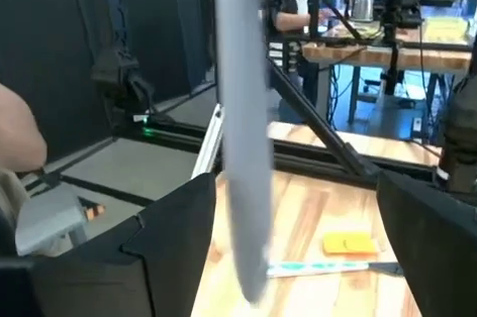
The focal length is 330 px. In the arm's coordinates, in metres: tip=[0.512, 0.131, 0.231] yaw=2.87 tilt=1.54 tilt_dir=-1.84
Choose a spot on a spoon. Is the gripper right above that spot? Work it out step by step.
Spoon: at (245, 156)
Where the gripper would land: below the image
Error right in the image ~ -0.018 m
Error up in the image ~ -0.001 m
Image right, in the arm's axes = (cos(yaw), sin(yaw)) = (cos(2.87), sin(2.87)) = (-0.963, 0.268)
Image up, in the arm's axes = (-sin(yaw), cos(yaw)) = (-0.268, -0.963)
Move = error right * image right + error up * image up = -0.018 * (-0.963, 0.268) + (-0.001) * (-0.268, -0.963) = (0.018, -0.004) m
New position = tip + move = (0.512, 0.131) + (0.018, -0.004) = (0.530, 0.127) m
Distance to move = sqrt(0.018**2 + (-0.004)**2) = 0.018 m
Lined up (within 0.02 m)? 0.018 < 0.02, so yes
